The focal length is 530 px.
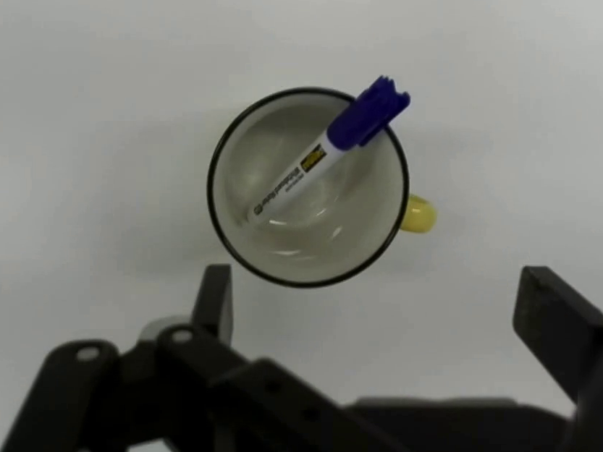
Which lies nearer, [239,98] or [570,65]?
[239,98]

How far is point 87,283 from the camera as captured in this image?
1.076 ft

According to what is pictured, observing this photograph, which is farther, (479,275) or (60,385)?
(479,275)

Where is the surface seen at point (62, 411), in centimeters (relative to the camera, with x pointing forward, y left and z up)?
(8.9, 4.1, -3.2)

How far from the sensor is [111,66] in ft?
0.97

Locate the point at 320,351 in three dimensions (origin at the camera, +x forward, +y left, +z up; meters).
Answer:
(0.367, -0.013, -0.087)

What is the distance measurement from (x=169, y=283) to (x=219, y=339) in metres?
0.23

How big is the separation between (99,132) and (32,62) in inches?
2.01

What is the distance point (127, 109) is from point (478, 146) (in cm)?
21.9

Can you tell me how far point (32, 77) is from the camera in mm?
291

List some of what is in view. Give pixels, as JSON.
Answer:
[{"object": "marker", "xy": [318, 158]}]

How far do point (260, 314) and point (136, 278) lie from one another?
0.275 ft

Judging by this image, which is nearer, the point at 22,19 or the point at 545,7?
the point at 22,19

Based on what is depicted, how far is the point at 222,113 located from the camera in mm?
314

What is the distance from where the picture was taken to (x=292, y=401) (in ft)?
0.29

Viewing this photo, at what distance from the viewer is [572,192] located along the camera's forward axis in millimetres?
364

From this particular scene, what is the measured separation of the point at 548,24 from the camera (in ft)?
1.09

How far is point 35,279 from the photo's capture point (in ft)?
1.05
